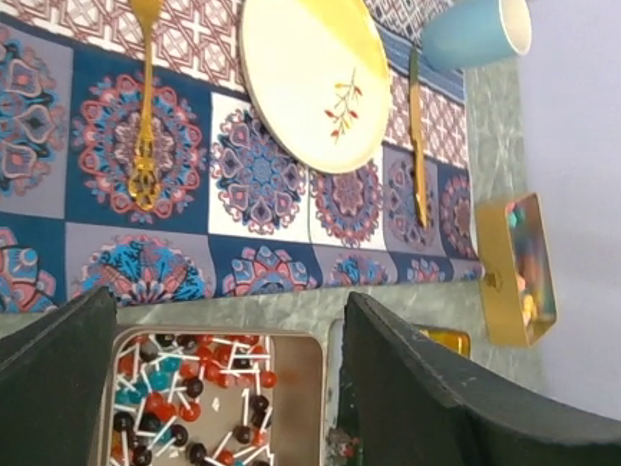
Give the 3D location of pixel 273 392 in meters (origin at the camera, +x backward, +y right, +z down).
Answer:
(-0.469, -0.032, 0.133)

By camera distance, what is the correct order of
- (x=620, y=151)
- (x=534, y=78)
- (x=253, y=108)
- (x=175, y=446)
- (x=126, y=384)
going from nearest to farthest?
1. (x=126, y=384)
2. (x=175, y=446)
3. (x=253, y=108)
4. (x=620, y=151)
5. (x=534, y=78)

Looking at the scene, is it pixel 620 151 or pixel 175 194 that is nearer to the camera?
pixel 175 194

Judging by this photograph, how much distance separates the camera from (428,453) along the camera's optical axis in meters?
0.08

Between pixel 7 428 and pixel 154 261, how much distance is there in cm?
31.3

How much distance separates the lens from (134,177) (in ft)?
1.27

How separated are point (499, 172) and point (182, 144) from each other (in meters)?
0.57

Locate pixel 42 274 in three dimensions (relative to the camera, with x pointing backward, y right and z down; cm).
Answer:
(-32.9, -16.4, 2.5)

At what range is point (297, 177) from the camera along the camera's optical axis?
20.28 inches

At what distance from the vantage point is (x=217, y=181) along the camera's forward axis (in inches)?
17.47

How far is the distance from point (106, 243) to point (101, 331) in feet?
0.82

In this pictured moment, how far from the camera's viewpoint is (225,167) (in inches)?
17.76

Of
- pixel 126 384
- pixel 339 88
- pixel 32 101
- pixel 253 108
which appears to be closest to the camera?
pixel 32 101

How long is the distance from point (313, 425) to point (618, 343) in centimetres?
62.7

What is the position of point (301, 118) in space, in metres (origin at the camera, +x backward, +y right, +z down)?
(-0.514, -0.009, -0.104)

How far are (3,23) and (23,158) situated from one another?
8.2cm

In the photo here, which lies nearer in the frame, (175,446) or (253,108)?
(175,446)

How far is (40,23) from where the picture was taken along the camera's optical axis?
0.34 metres

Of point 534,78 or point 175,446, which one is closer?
point 175,446

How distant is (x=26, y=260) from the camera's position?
0.32 meters

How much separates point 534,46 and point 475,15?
1.146 feet

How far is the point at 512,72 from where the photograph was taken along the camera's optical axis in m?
0.91

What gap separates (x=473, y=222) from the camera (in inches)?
29.93
